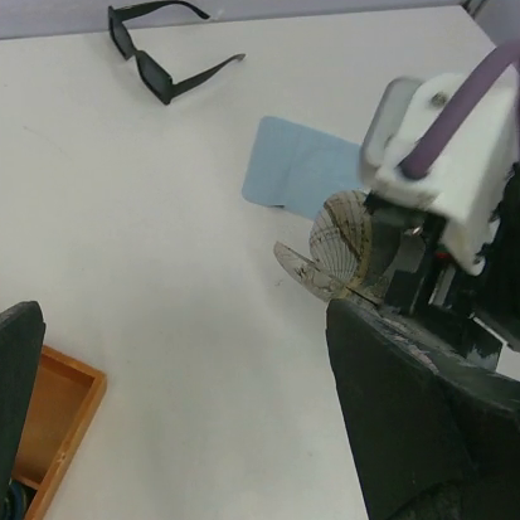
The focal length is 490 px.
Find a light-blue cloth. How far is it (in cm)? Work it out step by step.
Position in the image: (301, 165)
Edge pixels: (250, 156), (359, 186)
Size in pixels = sqrt((359 - 250)^2 + (186 - 156)^2) = 113 px
Actual size: about 13.0 cm
Depth = focal length * actual size / size in pixels = 490 * 13.0 / 113 = 56.4 cm
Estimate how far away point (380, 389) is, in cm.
10.6
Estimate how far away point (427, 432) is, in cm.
8.6
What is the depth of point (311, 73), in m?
0.65
